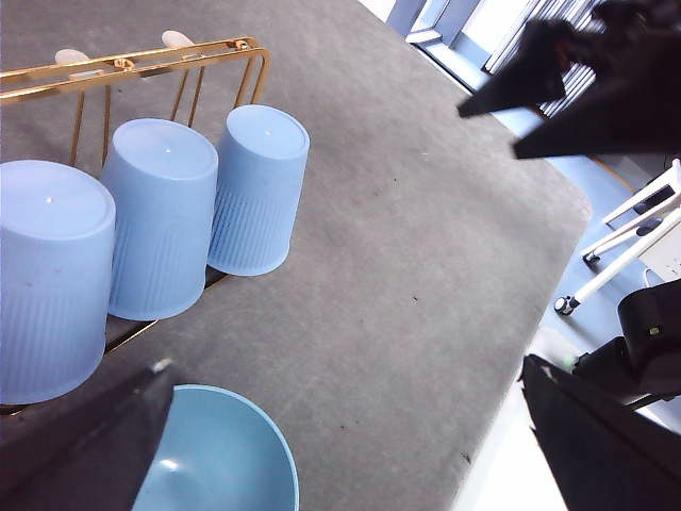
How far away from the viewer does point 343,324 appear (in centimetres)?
44.1

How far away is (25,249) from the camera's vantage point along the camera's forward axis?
0.20 m

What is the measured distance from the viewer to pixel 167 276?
0.962ft

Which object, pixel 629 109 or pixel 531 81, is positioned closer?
pixel 629 109

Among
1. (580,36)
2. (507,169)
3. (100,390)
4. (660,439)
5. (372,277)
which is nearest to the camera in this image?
(660,439)

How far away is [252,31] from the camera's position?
686mm

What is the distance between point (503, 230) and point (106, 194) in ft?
1.78

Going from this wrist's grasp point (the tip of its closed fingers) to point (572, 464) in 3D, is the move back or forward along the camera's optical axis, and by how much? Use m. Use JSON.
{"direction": "back", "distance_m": 0.025}

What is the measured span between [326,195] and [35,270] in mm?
357

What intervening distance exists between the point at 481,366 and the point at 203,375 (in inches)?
10.85

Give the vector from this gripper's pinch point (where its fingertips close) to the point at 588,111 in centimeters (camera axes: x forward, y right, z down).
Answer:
(9.6, 10.8, -9.5)

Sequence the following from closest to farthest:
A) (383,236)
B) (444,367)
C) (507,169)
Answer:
(444,367)
(383,236)
(507,169)

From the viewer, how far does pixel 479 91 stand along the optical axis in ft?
0.98

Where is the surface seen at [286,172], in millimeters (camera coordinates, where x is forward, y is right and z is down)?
(313, -40, -54)

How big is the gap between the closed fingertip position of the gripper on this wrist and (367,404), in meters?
0.29

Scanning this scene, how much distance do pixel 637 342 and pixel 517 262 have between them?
0.19m

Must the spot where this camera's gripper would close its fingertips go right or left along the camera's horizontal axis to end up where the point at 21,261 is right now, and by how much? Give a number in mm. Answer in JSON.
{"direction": "left", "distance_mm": 140}

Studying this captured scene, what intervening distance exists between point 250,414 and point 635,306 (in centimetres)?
39.8

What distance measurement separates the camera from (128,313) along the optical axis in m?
0.30

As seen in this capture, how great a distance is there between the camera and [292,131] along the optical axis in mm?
325

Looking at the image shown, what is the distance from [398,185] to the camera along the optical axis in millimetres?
618

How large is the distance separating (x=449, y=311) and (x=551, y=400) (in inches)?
16.52

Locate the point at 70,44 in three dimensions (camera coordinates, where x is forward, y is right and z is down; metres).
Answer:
(0.500, -0.287, -0.219)

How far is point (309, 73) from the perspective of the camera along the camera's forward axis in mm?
686

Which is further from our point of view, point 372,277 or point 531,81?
point 372,277

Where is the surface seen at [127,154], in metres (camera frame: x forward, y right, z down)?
(0.256, -0.117, -0.053)

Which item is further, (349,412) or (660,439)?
(349,412)
